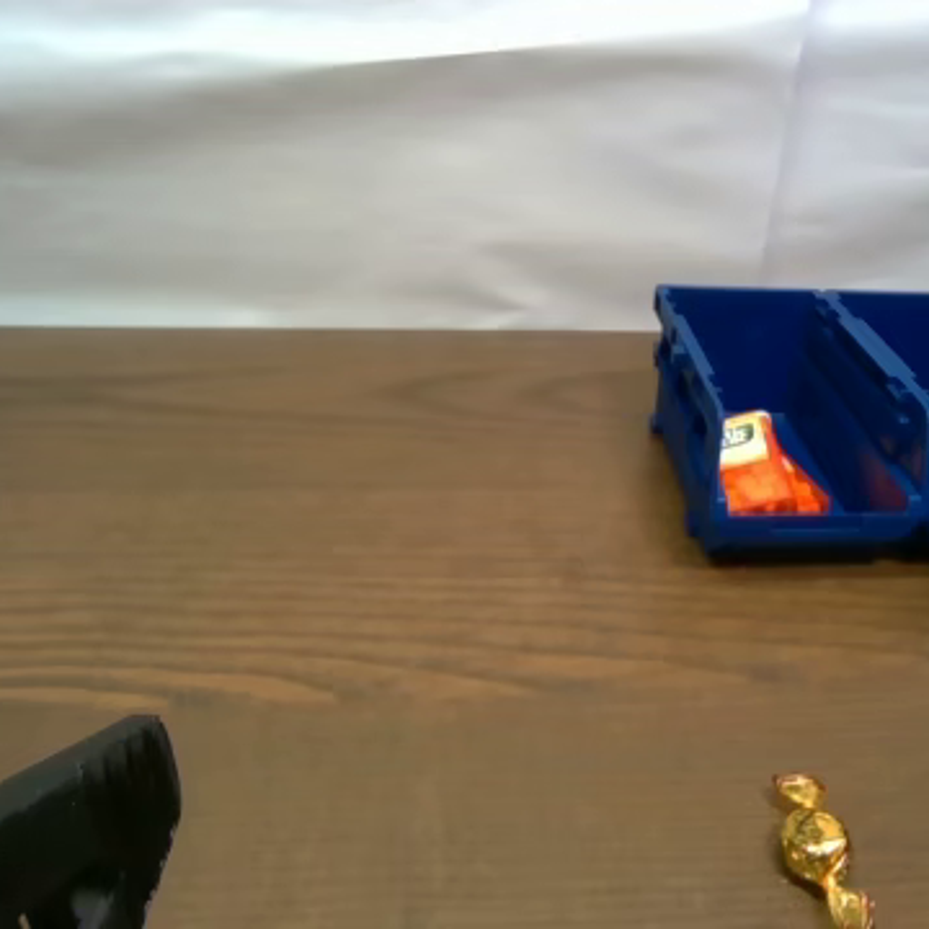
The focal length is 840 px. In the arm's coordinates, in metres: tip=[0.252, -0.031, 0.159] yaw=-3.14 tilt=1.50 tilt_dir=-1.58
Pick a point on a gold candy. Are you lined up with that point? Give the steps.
Gold candy: pixel (814, 834)
Spot straight below the gripper: below the picture
Offset right in the picture ~ 0.082 m
Offset up in the picture ~ 0.107 m
Picture right, in the arm's axes = (cos(yaw), sin(yaw)) = (cos(-3.14), sin(-3.14)) = (-1.000, -0.002)
Picture up, in the arm's axes = (-sin(yaw), cos(yaw)) = (0.002, -1.000)
Move = offset right * picture right + offset up * picture up = 0.082 * (-1.000, -0.002) + 0.107 * (0.002, -1.000) = (-0.082, -0.107) m
New position = tip + move = (0.252, -0.031) + (-0.082, -0.107) = (0.170, -0.138) m
Distance to move = sqrt((-0.082)**2 + (-0.107)**2) = 0.135 m
Lined up (within 0.02 m)? 0.135 >= 0.02, so no
